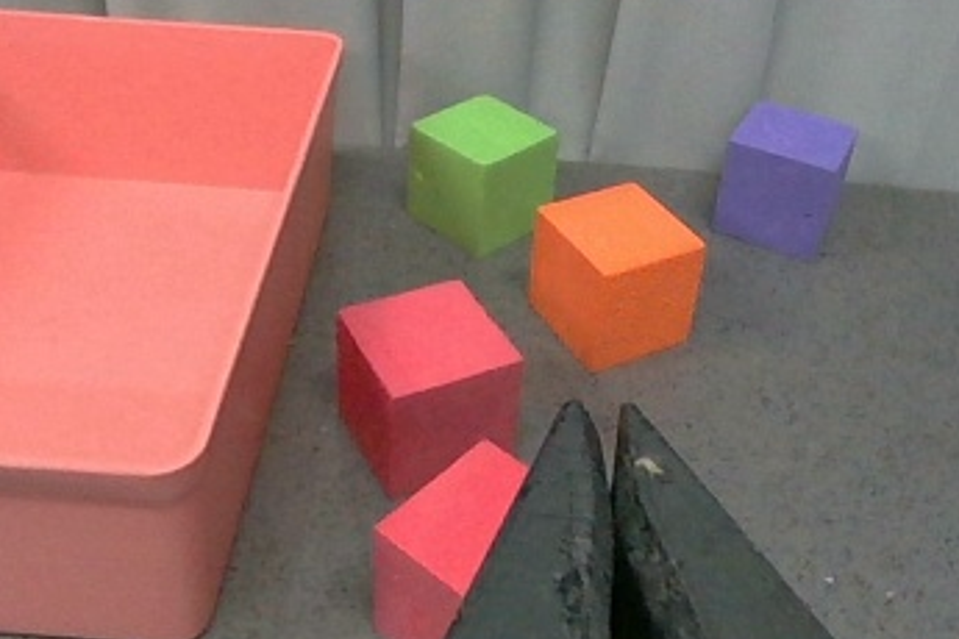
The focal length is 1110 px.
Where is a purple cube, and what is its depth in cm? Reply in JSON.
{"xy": [790, 154], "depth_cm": 61.1}
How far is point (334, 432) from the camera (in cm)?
49.9
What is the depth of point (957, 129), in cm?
68.1
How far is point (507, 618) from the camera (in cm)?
7.1
